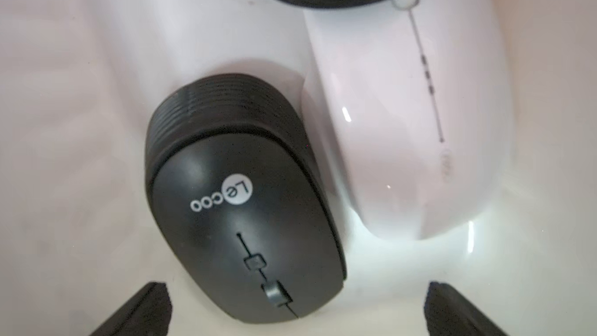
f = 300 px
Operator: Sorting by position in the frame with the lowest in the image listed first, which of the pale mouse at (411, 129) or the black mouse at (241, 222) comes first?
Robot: The black mouse
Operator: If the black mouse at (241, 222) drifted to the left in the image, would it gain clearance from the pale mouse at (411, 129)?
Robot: Yes
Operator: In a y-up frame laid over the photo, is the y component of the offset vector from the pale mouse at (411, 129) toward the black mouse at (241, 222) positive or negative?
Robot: Negative
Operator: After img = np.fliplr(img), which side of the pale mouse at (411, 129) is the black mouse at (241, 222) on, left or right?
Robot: Right
